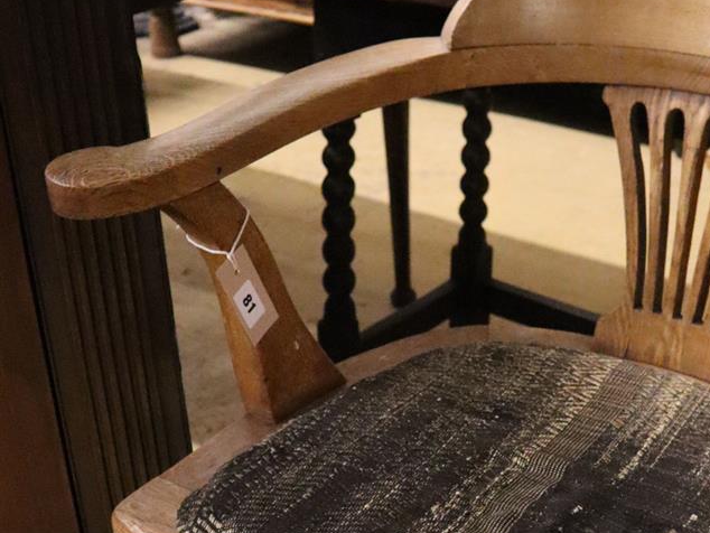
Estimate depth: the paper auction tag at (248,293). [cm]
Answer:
Close to 130.2 centimeters.
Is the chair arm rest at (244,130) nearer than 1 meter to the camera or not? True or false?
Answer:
false
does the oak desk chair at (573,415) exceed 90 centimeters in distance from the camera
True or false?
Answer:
true
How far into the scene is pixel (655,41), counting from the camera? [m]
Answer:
Roughly 1.422 meters.
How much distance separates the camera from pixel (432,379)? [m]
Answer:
It's roughly 1.400 meters from the lens.
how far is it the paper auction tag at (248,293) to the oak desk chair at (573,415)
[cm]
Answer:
approx 24.6 centimeters
